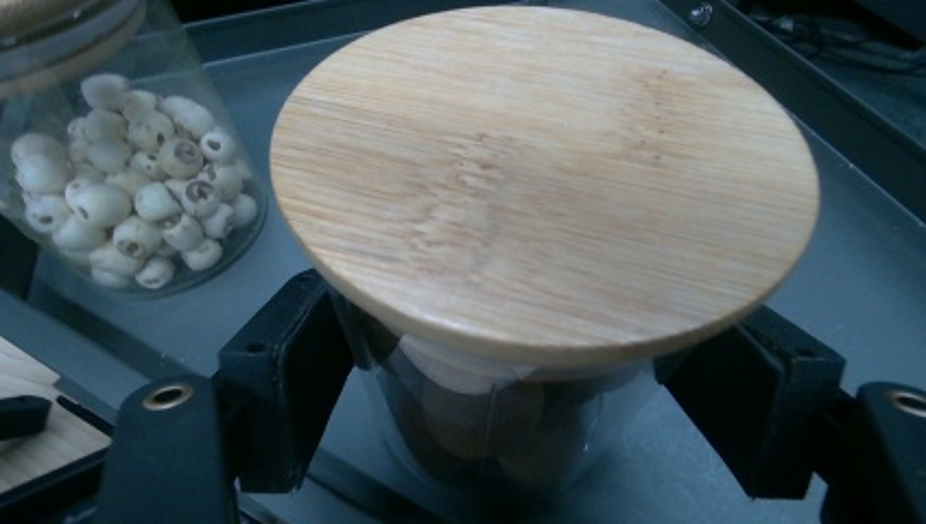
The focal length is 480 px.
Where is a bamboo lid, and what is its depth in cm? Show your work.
Location: (544, 177)
Endpoints: (274, 186), (817, 186)
Apparent span = 817 - 274 = 543 px
Physical span ≈ 5.6 cm
Distance from the camera = focal length × physical span / apparent span = 480 × 5.6 / 543 = 5.0 cm
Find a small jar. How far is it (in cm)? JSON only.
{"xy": [134, 191], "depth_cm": 12.7}
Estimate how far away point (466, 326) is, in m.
0.04
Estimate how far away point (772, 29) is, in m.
1.66
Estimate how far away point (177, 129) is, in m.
0.13
